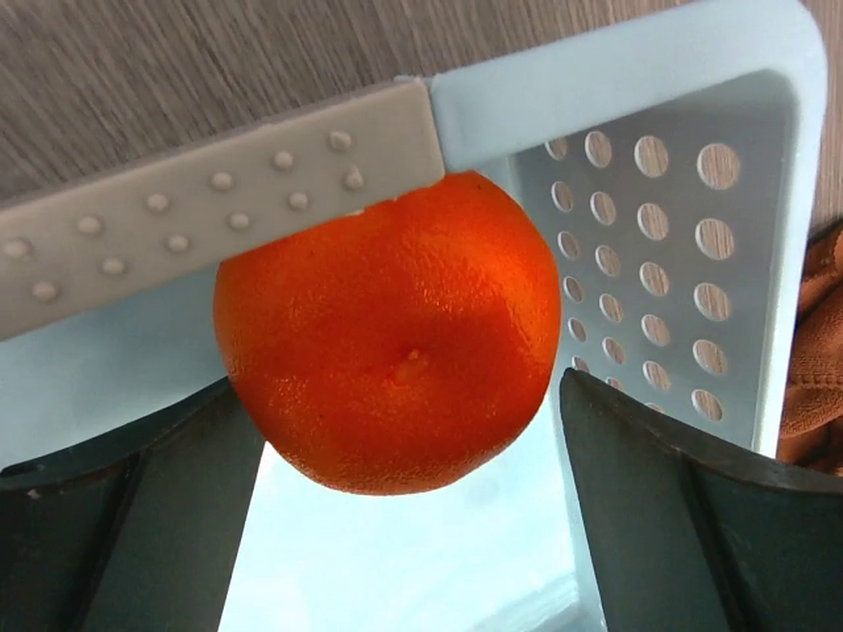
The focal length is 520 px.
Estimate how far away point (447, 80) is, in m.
0.062
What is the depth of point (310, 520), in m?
0.177
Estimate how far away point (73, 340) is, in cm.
12.5
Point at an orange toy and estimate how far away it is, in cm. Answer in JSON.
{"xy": [387, 336], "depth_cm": 9.9}
